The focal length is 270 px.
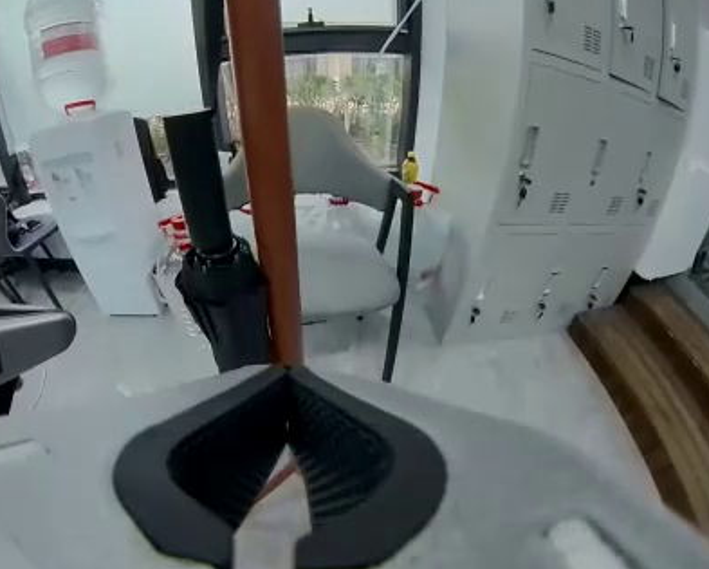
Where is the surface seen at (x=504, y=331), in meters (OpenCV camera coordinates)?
(0.577, 0.190, 1.050)

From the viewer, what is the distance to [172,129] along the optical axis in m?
0.109

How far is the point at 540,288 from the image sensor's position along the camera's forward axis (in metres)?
0.927

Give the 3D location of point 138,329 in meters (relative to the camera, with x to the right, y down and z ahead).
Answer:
(-0.862, 0.223, 0.908)

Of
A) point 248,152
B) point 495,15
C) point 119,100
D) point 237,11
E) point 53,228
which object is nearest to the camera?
point 237,11

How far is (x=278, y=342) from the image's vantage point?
24.4 centimetres

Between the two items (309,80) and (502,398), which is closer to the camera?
(502,398)

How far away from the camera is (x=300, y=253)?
0.716m

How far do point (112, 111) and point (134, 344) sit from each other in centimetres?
87.8

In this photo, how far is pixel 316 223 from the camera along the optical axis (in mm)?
878

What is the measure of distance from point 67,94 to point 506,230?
4.571 feet

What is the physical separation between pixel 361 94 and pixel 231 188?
2.797ft

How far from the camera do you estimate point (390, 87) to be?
108.6 cm

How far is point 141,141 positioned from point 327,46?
3.182 ft

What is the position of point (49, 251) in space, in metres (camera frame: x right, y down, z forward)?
(-1.762, -0.104, 0.990)

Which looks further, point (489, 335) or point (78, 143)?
point (489, 335)

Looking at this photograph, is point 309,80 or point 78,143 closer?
point 78,143

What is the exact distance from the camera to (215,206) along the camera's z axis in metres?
0.149

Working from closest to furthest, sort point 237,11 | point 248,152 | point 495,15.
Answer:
1. point 237,11
2. point 248,152
3. point 495,15

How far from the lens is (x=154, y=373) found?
792 millimetres

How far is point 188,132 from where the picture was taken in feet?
0.374

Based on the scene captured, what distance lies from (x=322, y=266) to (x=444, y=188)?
0.572 meters

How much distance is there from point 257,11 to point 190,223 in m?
0.133
